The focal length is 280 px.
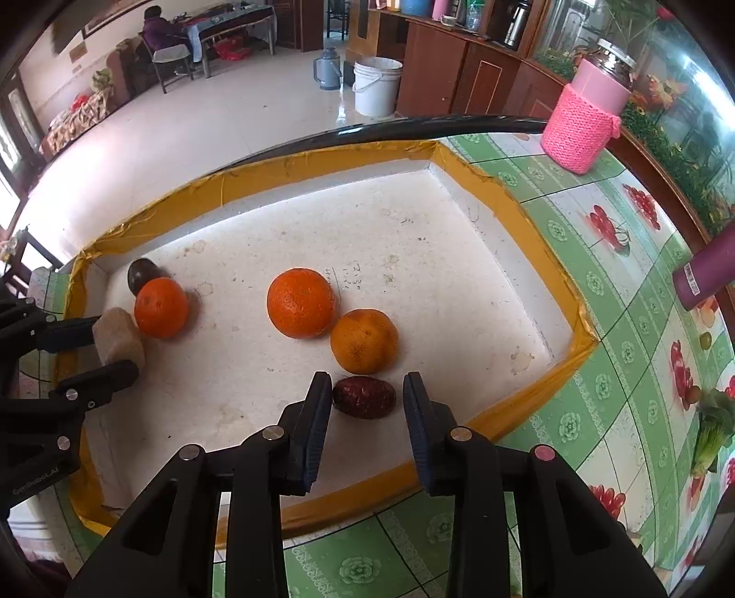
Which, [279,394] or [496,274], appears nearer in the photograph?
[279,394]

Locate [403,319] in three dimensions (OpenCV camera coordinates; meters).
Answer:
(0.021, 0.007, 0.159)

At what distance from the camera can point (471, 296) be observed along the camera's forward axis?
0.550ft

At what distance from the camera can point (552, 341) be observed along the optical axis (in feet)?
0.488

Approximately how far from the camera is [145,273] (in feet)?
0.448

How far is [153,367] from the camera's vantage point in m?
0.133

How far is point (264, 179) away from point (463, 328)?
6.30 inches

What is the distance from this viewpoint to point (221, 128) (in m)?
1.458

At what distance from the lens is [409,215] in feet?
0.628

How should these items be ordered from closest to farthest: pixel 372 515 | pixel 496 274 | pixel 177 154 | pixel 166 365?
pixel 372 515
pixel 166 365
pixel 496 274
pixel 177 154

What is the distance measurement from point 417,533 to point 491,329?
0.126 meters

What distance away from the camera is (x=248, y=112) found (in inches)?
60.91

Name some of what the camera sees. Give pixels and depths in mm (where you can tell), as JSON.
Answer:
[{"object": "dark red date", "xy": [364, 397], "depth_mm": 122}, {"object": "block", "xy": [118, 339]}]

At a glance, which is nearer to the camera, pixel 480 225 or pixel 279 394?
pixel 279 394

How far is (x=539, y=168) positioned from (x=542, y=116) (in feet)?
3.369

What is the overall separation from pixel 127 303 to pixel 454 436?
21.1cm

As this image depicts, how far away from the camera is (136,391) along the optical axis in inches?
4.92

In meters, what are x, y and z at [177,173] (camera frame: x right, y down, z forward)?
(-1.107, -0.785, 1.257)
